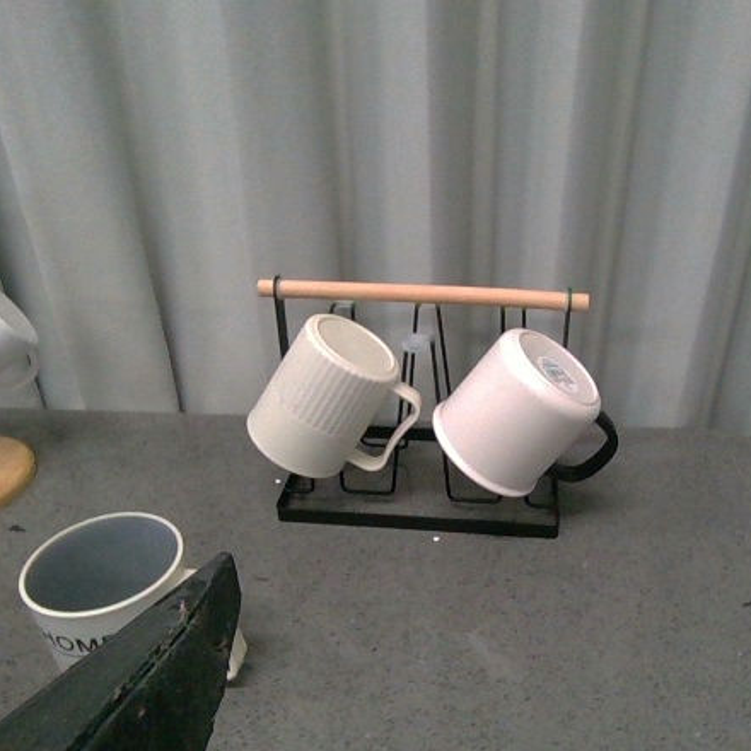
How far must the fingertips go to be at the handle located at (367, 461)?
Answer: I'd put it at 43.6 centimeters.
Measure the gap from the fingertips to the cup located at (318, 405).
Answer: 38.3 centimeters.
